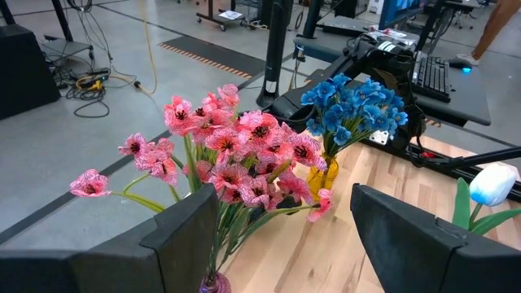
How much space is there between your fingertips and the tulip stem @ x=478, y=206?
a) 20.1 cm
b) 30.4 cm
-> b)
The broad leaf @ x=461, y=203: left or right of the hand?
a) right
b) left
-> a)
How far does the hand have to reach forward to get level with the broad leaf @ x=461, y=203?
a) 16.6 cm
b) 57.4 cm
c) 30.9 cm
-> a)
In the wrist image, what vertical offset does the broad leaf @ x=461, y=203 have from the end effector's pointing axis?
a) up by 10.7 cm
b) down by 10.7 cm
-> b)
